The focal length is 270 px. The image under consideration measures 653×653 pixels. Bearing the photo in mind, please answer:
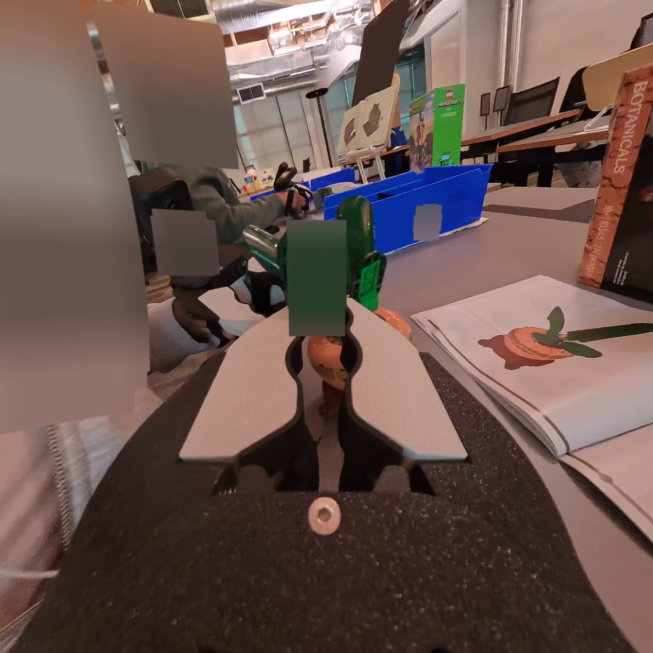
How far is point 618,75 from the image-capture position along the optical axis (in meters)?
1.327

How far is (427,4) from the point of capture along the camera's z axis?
4.582 metres

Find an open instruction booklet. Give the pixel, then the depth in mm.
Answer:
(530,371), 224 mm

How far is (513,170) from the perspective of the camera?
7.203 ft

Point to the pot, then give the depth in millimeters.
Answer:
(330, 356), 195 millimeters

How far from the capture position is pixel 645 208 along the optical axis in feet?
0.794

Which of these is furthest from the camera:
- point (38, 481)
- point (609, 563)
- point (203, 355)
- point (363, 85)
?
point (363, 85)

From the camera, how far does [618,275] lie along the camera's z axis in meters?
0.278

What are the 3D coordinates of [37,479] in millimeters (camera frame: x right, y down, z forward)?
(-160, 85, 152)

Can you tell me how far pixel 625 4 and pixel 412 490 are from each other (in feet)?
19.316

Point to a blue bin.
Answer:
[441, 201]

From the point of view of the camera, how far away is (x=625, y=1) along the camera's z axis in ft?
10.233

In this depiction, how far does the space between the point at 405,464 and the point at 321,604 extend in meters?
0.031

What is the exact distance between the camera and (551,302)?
29.8 centimetres

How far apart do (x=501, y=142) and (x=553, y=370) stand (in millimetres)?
2594

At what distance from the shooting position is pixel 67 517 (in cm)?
15.5

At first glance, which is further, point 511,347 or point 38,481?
point 511,347

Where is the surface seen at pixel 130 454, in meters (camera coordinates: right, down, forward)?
(-0.045, 0.029, 0.063)

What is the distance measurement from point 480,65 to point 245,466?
22.331 ft

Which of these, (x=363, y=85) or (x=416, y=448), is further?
(x=363, y=85)
